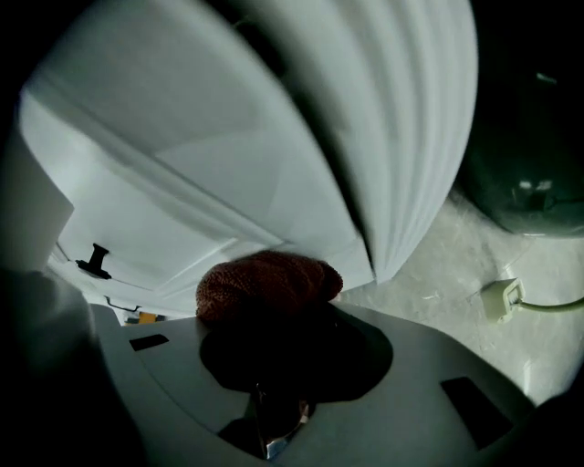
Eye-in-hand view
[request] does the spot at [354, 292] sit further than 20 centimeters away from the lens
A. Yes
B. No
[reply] A. Yes
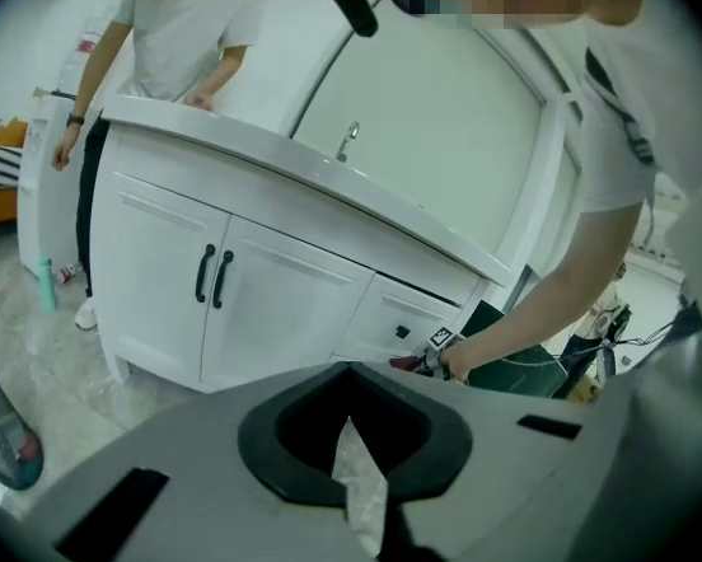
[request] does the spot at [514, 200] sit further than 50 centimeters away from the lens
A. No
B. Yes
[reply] B. Yes
